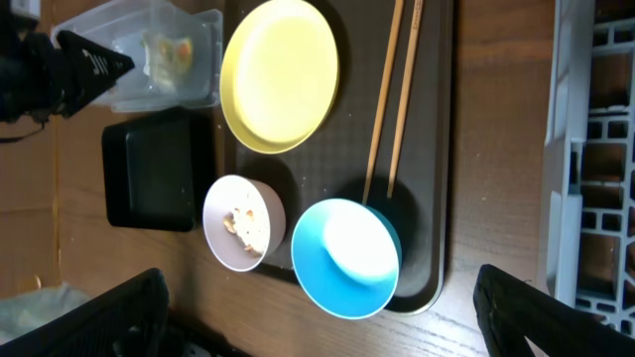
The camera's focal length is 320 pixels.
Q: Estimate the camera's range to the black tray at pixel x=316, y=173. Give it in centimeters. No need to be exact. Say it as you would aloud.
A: thirty-eight centimetres
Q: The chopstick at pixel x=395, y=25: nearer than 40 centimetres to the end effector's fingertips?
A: yes
